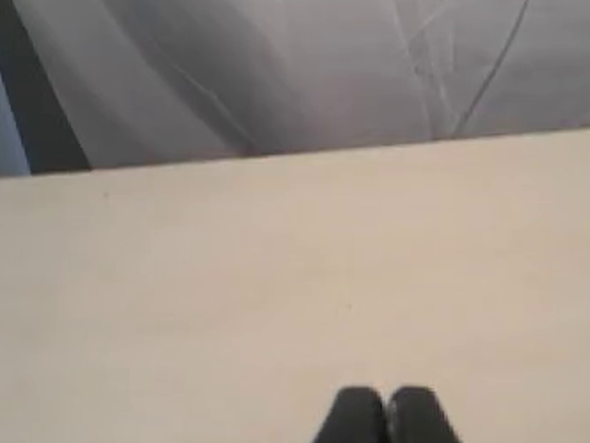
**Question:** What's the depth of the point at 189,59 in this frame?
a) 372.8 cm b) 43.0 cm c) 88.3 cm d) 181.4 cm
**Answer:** c

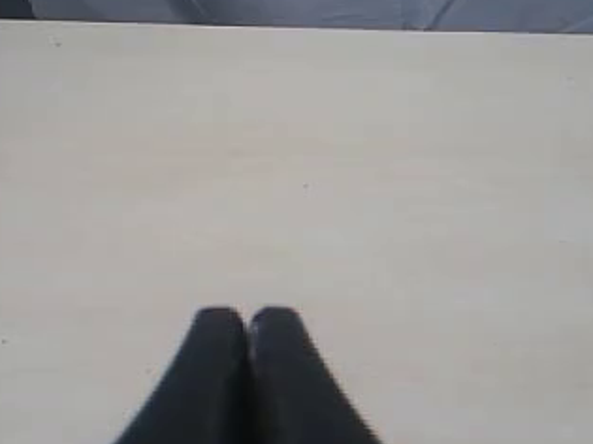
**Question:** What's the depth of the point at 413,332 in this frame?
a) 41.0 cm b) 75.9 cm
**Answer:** a

